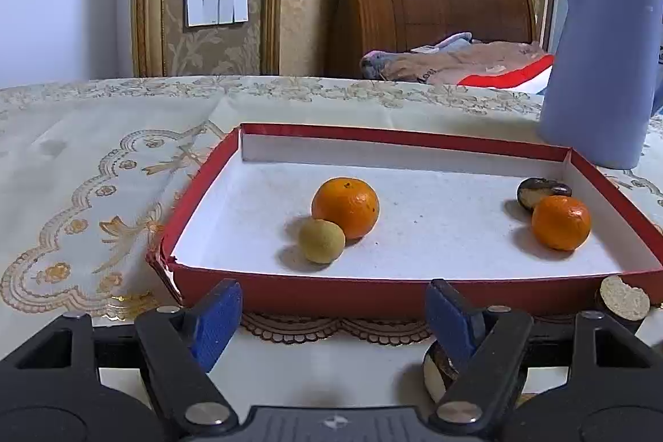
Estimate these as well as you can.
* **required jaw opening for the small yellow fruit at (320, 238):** 28 millimeters
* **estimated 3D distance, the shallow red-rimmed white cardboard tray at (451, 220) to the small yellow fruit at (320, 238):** 111 millimeters
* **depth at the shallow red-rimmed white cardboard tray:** 305 millimeters
